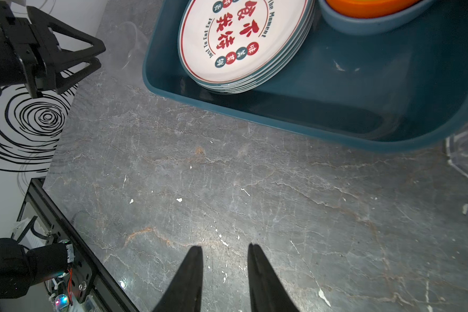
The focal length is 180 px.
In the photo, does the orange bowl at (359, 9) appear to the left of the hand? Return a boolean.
false
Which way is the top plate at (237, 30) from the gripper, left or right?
Right, as far as I can tell.
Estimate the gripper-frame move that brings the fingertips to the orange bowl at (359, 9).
The hand-frame displacement from the fingertips to the orange bowl at (359, 9) is 13.1cm to the right, 12.4cm up and 14.3cm forward.
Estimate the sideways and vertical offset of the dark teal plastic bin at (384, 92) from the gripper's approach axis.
The gripper should go 17.6cm to the right and 5.4cm up.
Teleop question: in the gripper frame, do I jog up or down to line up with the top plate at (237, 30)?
For pointing at the top plate at (237, 30), the required vertical shift in the end effector's frame is up.
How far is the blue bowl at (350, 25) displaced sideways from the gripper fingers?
Maybe 13.5cm to the right.
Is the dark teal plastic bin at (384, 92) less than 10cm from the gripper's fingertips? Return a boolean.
false
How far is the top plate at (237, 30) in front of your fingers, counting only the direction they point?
Approximately 24.5cm.
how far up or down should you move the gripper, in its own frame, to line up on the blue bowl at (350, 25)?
For the arm to point straight at the blue bowl at (350, 25), its up/down shift in gripper coordinates is 11.3cm up.
